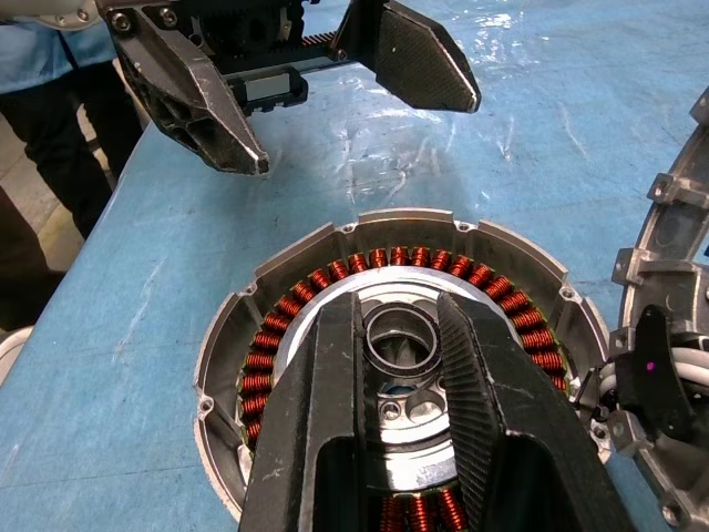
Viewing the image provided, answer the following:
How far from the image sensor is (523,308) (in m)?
0.110

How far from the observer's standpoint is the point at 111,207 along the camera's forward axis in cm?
23.4

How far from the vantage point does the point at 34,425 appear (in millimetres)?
148

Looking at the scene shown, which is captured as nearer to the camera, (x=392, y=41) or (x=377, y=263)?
(x=377, y=263)

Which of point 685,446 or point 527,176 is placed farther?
point 527,176

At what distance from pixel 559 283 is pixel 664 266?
1.02 inches

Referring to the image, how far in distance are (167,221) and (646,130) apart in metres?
0.239

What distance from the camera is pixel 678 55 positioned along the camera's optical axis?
0.257 m

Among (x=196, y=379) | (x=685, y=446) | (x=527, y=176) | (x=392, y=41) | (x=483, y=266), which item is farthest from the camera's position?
(x=527, y=176)

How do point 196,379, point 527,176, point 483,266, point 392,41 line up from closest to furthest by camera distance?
point 196,379, point 483,266, point 392,41, point 527,176

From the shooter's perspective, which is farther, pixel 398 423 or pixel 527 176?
pixel 527 176

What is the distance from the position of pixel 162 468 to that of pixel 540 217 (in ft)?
0.536

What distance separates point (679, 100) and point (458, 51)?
0.161 m

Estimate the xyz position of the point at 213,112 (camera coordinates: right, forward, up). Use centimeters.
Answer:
(-3.3, 10.6, 3.8)

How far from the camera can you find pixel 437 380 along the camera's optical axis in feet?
0.306

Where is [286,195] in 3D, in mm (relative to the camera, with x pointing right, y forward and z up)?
(-31, 216, 36)

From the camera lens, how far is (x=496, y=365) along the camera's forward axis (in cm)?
7.0

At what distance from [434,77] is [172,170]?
0.169 m

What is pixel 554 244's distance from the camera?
166 millimetres

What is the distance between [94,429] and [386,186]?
0.499ft

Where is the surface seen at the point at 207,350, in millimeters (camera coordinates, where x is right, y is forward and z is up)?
(-34, 105, -20)

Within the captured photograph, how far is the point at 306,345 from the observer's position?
0.080 m

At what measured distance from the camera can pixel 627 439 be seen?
0.076 meters
